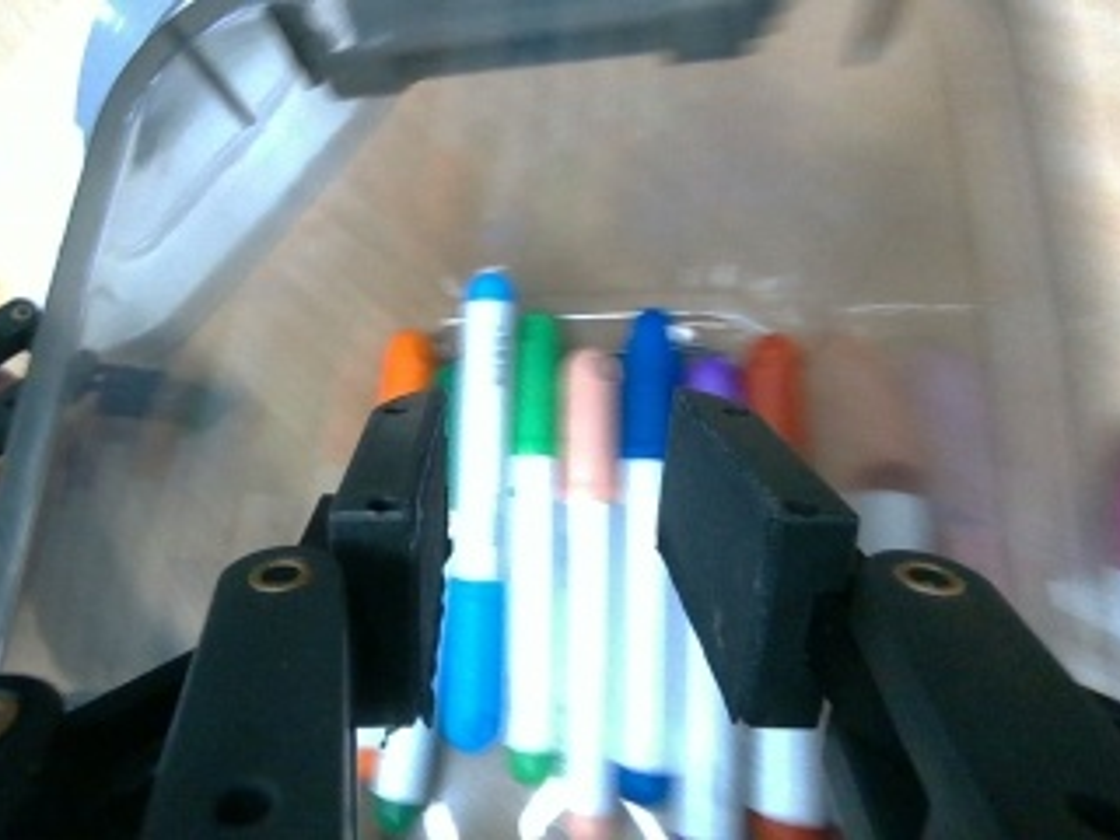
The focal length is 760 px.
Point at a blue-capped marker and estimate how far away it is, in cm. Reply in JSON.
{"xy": [470, 680], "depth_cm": 20.6}
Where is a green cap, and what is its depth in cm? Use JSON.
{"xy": [537, 323], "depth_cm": 23.4}
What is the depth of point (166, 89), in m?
0.156
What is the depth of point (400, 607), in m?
0.079
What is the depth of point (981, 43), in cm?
11.1
